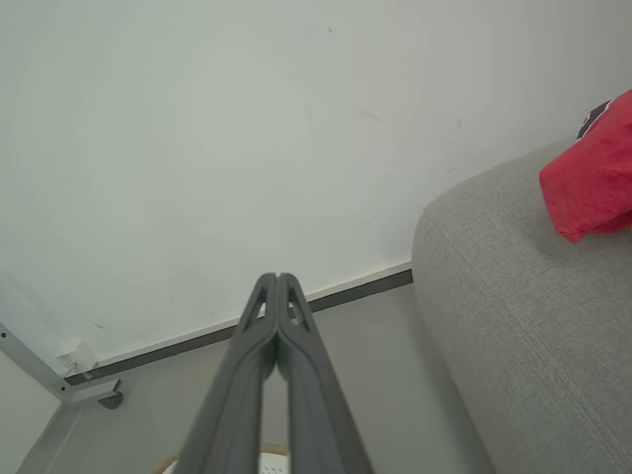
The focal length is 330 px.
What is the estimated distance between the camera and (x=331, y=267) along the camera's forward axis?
814mm

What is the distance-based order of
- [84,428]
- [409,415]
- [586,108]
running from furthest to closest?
[84,428] > [586,108] > [409,415]

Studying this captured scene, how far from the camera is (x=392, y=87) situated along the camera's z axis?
2.083 feet

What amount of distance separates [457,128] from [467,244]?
38.4 centimetres

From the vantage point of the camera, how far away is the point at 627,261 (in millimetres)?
254

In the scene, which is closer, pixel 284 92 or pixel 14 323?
pixel 284 92

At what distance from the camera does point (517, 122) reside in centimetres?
67.5

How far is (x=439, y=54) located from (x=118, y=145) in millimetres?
647

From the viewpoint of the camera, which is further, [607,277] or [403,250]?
[403,250]

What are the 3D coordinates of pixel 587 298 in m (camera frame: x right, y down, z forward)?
(0.201, 0.046, 0.253)

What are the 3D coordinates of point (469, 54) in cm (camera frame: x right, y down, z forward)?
(26.9, -32.0, 61.7)

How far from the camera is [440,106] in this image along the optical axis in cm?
65.5

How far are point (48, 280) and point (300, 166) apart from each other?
760mm

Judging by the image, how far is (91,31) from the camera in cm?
56.3

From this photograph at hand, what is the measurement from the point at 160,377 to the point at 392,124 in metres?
0.892

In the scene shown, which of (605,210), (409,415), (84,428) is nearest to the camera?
(605,210)

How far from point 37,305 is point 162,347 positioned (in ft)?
1.253

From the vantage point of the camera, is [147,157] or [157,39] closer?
[157,39]

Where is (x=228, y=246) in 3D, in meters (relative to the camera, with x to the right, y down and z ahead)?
(-0.216, 0.023, 0.775)

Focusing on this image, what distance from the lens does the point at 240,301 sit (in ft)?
2.804

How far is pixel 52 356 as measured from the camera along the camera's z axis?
934 millimetres

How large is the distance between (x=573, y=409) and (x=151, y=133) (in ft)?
2.447

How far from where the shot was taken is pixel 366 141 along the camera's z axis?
67.9cm
